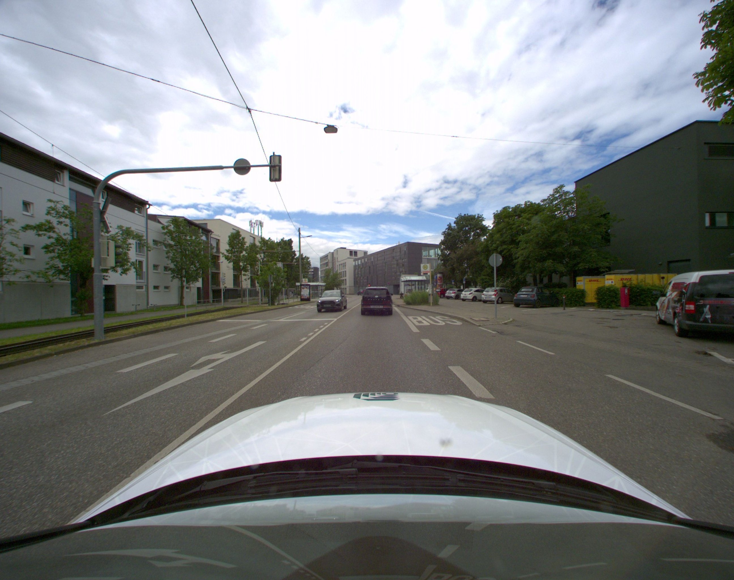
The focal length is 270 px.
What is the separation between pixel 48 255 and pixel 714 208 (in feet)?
144

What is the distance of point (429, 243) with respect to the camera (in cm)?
7173

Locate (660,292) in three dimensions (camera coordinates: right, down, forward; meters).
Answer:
(10.05, 0.15, 9.56)

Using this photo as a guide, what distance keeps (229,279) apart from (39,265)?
29645 mm

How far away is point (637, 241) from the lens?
21415 mm

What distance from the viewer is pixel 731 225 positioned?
58.2ft

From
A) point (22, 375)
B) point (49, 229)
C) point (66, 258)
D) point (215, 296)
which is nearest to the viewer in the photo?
point (22, 375)

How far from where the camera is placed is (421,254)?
2765 inches

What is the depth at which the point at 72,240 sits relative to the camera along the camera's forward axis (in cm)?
1878

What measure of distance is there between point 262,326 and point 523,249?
65.4 feet

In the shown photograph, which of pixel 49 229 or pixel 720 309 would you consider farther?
pixel 49 229

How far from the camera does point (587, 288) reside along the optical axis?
1952 centimetres

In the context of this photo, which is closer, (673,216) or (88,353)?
(88,353)

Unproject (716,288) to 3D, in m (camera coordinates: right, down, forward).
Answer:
(9.12, 0.00, 7.28)

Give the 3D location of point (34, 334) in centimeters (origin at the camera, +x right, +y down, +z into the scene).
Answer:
(-1449, 197, 1179)

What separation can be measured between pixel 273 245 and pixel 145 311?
2048cm

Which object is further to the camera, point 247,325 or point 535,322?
point 247,325

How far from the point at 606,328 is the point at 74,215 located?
98.3 feet

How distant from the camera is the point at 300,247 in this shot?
38.7 metres

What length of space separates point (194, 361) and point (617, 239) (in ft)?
99.5

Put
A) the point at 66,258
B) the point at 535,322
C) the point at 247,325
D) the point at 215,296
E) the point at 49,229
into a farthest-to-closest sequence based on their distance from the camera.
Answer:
the point at 215,296, the point at 49,229, the point at 66,258, the point at 247,325, the point at 535,322

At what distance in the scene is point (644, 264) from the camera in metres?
20.9

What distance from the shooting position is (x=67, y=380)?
197 inches
